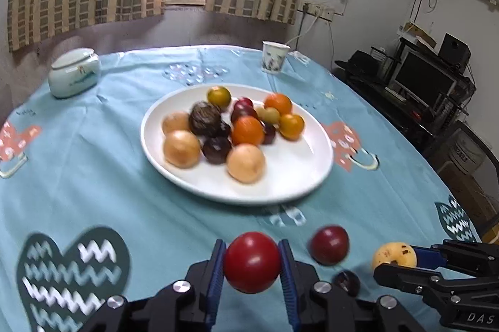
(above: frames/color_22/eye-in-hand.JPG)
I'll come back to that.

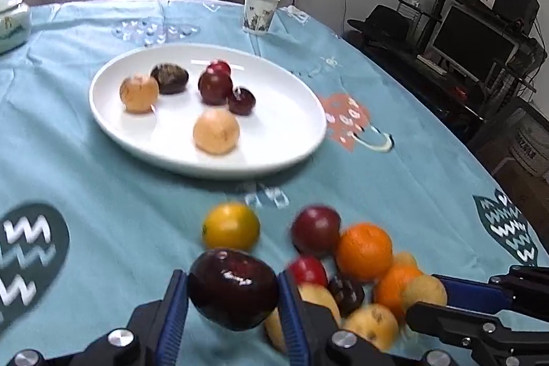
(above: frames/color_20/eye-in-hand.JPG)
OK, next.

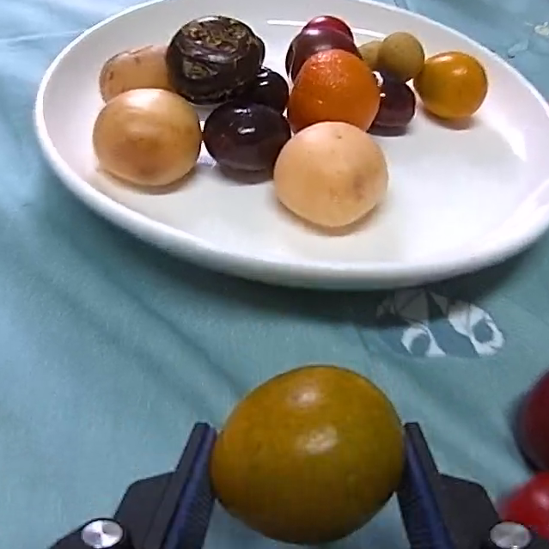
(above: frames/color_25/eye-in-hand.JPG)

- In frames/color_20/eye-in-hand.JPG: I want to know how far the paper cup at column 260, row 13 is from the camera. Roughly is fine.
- Around 56 cm.
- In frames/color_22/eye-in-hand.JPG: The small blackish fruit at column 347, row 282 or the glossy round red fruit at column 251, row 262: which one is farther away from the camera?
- The small blackish fruit is more distant.
